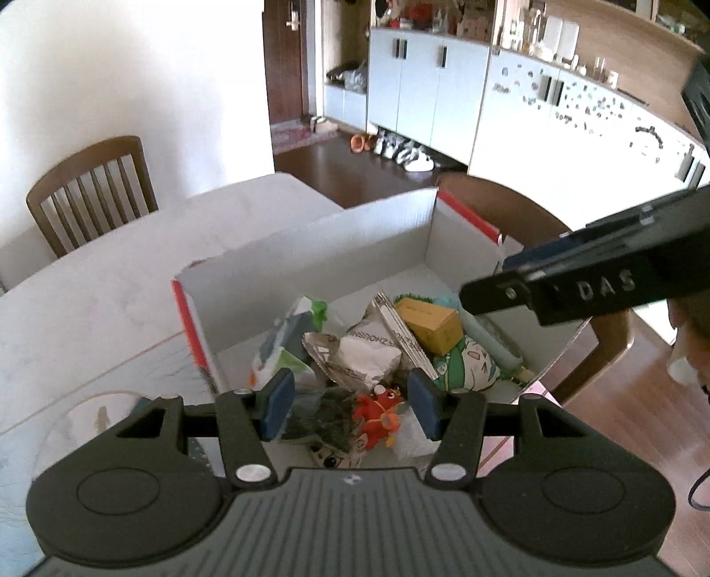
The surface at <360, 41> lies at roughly 216 centimetres from the camera.
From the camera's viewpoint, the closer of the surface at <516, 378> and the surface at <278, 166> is the surface at <516, 378>.
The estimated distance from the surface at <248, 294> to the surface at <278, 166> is 205 centimetres.
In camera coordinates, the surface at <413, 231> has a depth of 34 centimetres.
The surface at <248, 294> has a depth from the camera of 28 centimetres.
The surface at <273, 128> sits 248 centimetres from the camera.
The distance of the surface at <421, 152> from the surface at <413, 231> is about 191 centimetres.
